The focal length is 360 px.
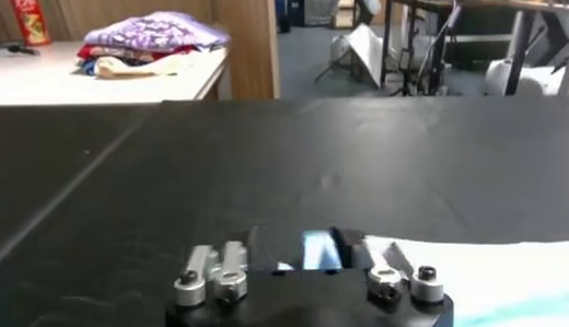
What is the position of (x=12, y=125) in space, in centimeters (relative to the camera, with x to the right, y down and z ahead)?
(-37.7, -5.3, 49.0)

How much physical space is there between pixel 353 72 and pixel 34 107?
10.285ft

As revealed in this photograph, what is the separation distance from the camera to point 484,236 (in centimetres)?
27.1

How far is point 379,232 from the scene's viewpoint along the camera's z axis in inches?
10.99

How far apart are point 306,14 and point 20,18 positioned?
5.496 m

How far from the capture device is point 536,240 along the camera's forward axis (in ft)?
0.873

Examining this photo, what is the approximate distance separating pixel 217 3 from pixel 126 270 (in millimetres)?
1176

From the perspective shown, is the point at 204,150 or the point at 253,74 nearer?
the point at 204,150

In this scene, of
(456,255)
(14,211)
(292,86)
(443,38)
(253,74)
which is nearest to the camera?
(456,255)

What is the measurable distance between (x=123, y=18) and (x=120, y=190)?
1.084 m

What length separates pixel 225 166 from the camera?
1.226 ft

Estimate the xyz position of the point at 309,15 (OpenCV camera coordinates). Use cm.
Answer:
(41.3, -248.5, 595.4)

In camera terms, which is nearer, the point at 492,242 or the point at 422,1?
the point at 492,242

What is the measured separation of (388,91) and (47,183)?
2932mm

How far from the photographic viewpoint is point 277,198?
32.2 centimetres

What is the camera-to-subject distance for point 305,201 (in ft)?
1.042

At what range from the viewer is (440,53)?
203.4 centimetres

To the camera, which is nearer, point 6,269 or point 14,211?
point 6,269

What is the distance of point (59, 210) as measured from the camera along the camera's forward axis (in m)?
0.313

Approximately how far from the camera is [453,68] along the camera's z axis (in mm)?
3512

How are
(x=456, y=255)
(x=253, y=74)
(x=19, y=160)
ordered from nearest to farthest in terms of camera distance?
(x=456, y=255)
(x=19, y=160)
(x=253, y=74)

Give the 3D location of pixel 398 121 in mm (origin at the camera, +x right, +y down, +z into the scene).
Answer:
(146, -53, 459)

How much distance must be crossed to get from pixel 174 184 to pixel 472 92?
307.8cm
